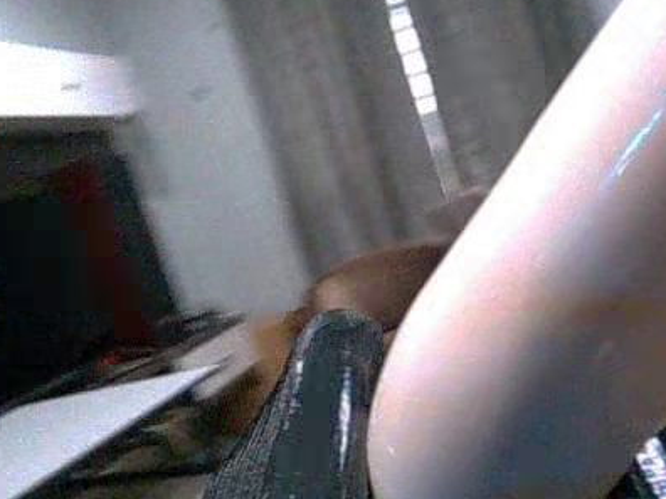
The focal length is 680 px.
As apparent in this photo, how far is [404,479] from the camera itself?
0.063m

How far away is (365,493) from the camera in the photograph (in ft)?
0.195

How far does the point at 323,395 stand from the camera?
0.198 feet

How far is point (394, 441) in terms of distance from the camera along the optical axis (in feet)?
0.206

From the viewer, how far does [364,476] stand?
59 mm

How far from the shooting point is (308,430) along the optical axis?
5.8 cm

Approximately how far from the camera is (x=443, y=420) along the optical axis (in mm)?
61

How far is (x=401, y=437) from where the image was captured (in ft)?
0.205

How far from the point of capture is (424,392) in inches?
2.45
